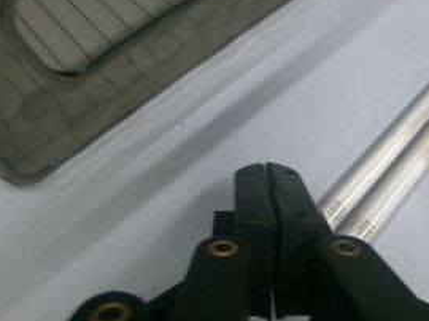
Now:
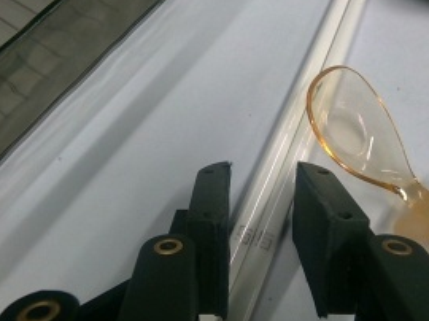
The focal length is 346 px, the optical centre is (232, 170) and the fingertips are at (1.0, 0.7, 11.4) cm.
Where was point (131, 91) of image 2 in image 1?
[257, 74]
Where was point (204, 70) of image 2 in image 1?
[331, 68]
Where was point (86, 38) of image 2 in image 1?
[228, 16]
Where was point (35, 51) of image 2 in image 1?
[178, 21]
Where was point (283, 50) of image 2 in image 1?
[417, 62]
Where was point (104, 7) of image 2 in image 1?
out of view
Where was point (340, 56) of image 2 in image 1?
out of view
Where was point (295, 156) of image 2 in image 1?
[412, 164]
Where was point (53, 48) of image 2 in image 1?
[195, 21]
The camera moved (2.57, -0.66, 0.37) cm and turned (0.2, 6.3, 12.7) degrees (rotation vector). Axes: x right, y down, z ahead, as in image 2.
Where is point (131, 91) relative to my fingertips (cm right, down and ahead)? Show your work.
In image 1: (257, 74)
Lens distortion: small
With the camera's turn undone = (257, 74) rotated by (-0.2, -6.3, -12.7) degrees = (198, 76)
Shift in x = 198 − 131 = 67 px
Pixels from centre = 198 − 232 = -34 px
Depth = (focal length × move right − pixels from centre × move ahead) ÷ shift = (346 × 2.57 − (-34) × 0.37) ÷ 67 = (889.22 − (-12.58)) ÷ 67 = 901.8 ÷ 67 = 13.5 cm
Right of the camera = (x − centre x) × depth ÷ focal length = (131 − 232) × 13.5 ÷ 346 = -3.9 cm
Down from the camera = (y − centre y) × depth ÷ focal length = (91 − 170) × 13.5 ÷ 346 = -3.1 cm
From the fingertips = (right, down, depth) − fingertips = (-3.9, -3.1, 13.5) − (1.0, 0.7, 11.4) = (-4.9, -3.8, 2.1) cm
Would the fingertips close on that exact spot? no
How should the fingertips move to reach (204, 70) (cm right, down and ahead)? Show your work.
In image 1: (331, 68)
Lens distortion: small
With the camera's turn undone = (331, 68) rotated by (-0.2, -6.3, -12.7) degrees = (267, 57)
Shift in x = 267 − 204 = 63 px
Pixels from centre = 267 − 232 = 35 px
Depth = (focal length × move right − pixels from centre × move ahead) ÷ shift = (346 × 2.57 − 35 × 0.37) ÷ 63 = (889.22 − 12.95) ÷ 63 = 876.27 ÷ 63 = 13.9 cm
Right of the camera = (x − centre x) × depth ÷ focal length = (204 − 232) × 13.9 ÷ 346 = -1.1 cm
Down from the camera = (y − centre y) × depth ÷ focal length = (70 − 170) × 13.9 ÷ 346 = -4.0 cm
From the fingertips = (right, down, depth) − fingertips = (-1.1, -4.0, 13.9) − (1.0, 0.7, 11.4) = (-2.1, -4.7, 2.5) cm
Would the fingertips close on that exact spot? no
